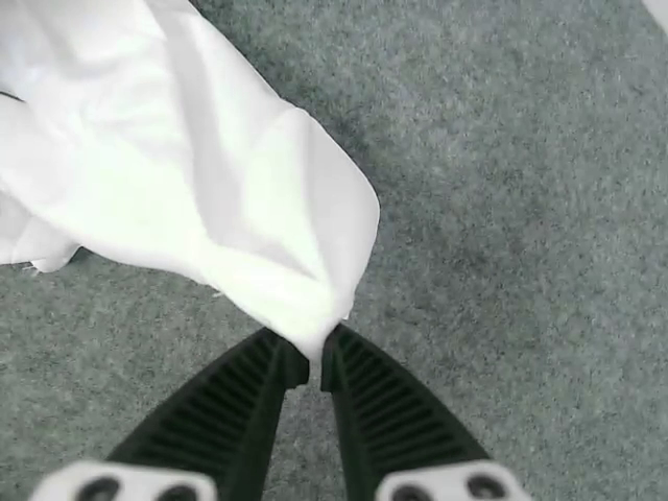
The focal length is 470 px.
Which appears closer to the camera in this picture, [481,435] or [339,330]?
[339,330]

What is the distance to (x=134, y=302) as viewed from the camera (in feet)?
0.829

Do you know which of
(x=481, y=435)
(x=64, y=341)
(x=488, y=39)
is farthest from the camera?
(x=481, y=435)

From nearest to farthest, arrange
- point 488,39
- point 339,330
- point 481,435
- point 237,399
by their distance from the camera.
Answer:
point 237,399 → point 339,330 → point 488,39 → point 481,435

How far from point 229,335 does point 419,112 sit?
171 mm

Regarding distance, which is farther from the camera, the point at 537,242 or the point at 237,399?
the point at 537,242

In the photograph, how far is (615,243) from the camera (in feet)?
1.079

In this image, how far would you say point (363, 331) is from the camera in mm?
288

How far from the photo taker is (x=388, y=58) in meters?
0.271

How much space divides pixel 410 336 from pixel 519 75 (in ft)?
0.579

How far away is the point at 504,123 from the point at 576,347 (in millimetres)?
164

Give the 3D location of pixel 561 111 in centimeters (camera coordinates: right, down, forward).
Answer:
(14.0, -9.0, 30.4)

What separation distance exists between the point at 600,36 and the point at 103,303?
342 millimetres

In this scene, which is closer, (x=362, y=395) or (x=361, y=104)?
(x=362, y=395)

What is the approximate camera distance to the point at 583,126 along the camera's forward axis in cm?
31.0

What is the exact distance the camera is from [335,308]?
13.2 centimetres

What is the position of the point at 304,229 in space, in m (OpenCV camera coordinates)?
(-0.011, -0.006, 0.134)

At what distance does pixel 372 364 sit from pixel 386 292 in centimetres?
17.6

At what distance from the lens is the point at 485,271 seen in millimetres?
305

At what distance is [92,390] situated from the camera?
0.253 metres

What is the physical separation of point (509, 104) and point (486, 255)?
0.095m

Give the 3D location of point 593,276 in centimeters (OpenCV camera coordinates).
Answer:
(17.3, 1.7, 32.8)

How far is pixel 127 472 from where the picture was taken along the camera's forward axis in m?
0.072
